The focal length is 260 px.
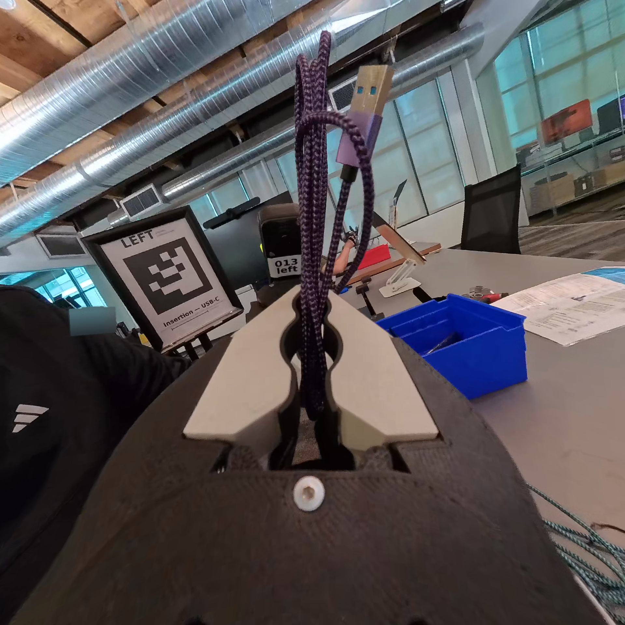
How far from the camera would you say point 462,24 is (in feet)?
12.532

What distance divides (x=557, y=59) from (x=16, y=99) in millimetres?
6689

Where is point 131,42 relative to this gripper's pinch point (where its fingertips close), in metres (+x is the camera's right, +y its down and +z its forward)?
(-1.379, -2.044, 1.850)

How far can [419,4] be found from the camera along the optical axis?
255.5 centimetres

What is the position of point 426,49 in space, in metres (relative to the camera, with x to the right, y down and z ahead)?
(1.579, -3.654, 3.640)

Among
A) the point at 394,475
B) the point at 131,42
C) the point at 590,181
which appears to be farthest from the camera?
the point at 590,181

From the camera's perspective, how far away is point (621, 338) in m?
0.390

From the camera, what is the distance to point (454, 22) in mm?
3836

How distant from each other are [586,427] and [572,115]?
5890mm

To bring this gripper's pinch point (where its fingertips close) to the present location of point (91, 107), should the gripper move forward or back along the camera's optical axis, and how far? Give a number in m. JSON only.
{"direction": "forward", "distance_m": 2.127}

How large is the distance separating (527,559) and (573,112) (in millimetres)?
6174

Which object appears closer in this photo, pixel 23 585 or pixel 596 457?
pixel 23 585

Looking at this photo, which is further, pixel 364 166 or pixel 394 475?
pixel 364 166

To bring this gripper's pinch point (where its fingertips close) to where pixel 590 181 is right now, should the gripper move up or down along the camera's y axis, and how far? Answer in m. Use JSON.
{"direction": "up", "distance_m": 1.967}

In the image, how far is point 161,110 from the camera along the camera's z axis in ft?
9.188

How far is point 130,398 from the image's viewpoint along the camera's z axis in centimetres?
39.4

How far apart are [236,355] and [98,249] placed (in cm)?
70.8

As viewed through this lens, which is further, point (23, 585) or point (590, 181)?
point (590, 181)

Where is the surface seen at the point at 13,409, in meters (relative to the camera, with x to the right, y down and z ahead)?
(-0.309, 0.101, 0.271)

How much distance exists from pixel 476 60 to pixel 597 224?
116.04 inches

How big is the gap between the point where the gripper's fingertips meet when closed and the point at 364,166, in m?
0.069

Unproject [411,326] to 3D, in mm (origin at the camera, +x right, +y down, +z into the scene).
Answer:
(212, 30, 563)

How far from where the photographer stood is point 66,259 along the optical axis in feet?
14.893

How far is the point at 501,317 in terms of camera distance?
0.401m

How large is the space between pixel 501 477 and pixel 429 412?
18 millimetres

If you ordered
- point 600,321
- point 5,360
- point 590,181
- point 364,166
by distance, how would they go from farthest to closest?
point 590,181 → point 600,321 → point 5,360 → point 364,166

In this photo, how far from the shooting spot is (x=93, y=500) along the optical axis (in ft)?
0.169
